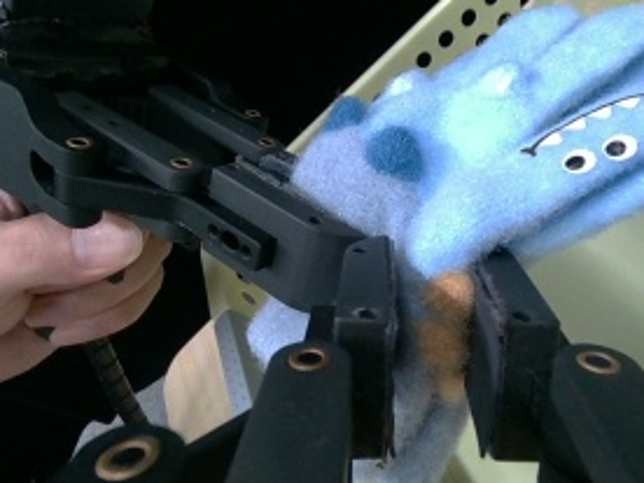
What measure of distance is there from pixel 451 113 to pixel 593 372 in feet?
0.23

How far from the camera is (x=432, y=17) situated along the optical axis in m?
0.24

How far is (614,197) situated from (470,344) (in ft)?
0.13

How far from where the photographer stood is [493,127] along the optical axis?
11.5 centimetres

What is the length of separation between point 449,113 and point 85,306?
14.8cm

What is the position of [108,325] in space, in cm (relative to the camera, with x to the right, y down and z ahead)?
(-8.1, 3.2, 20.2)

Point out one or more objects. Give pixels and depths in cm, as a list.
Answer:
- perforated basket wall (451, 24): 24.5 cm

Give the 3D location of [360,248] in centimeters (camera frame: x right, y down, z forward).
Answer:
(0.7, 0.1, 9.4)

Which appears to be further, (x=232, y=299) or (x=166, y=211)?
(x=232, y=299)

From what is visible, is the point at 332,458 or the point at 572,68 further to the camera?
the point at 572,68

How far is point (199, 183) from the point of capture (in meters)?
0.13

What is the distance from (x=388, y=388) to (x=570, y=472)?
1.03 inches

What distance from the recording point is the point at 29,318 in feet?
0.62

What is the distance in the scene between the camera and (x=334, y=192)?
0.425 ft

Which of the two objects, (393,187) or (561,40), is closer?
(561,40)

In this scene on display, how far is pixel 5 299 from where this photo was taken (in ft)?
0.54

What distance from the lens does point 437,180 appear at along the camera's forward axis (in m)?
0.12

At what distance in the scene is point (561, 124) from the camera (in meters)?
0.11
